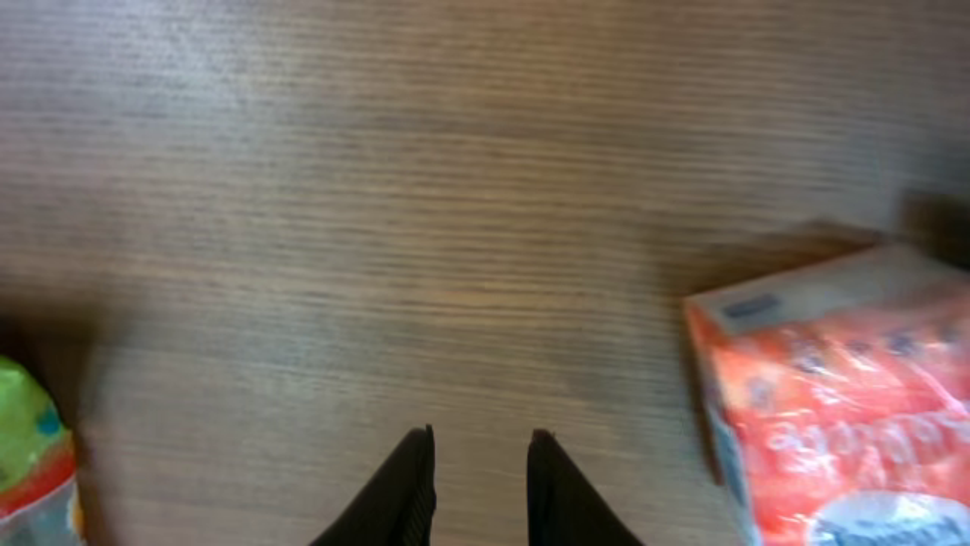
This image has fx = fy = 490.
[request] what's the in-plane offset to the snack bag at <834, 340> from the tool tip's line
Give it in centimeters. A rough figure will do. Count right and down as positive.
[reply] (7, -2)
[request] Along the viewing direction, how far away is the snack bag at <834, 340>, in centimeters? A rough figure will do.
[reply] 10
